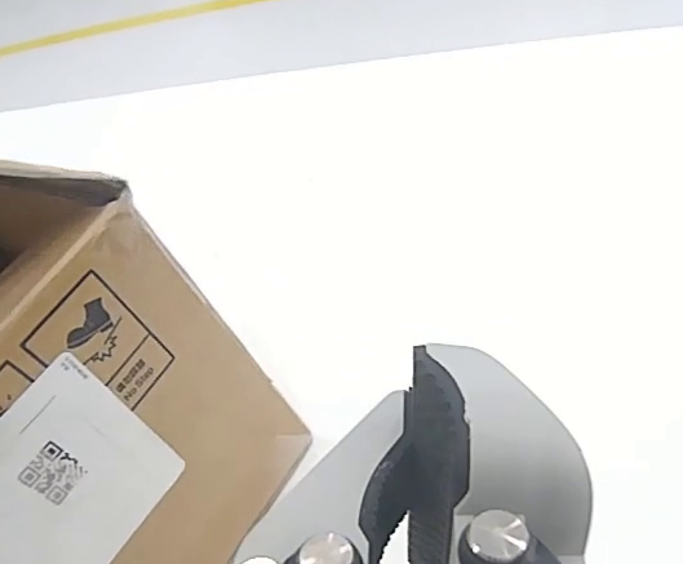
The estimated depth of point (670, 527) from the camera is 9 inches.
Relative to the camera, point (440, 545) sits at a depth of 4 inches.
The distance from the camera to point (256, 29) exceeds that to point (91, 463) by 83 inches.
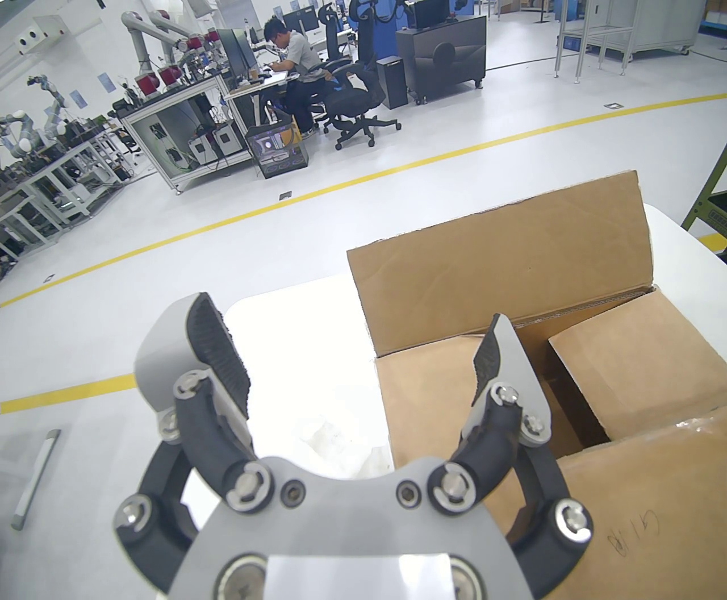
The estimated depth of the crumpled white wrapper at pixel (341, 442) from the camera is 16 inches.
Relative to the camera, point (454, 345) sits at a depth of 11 inches.
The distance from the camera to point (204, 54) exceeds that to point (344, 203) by 20 inches.
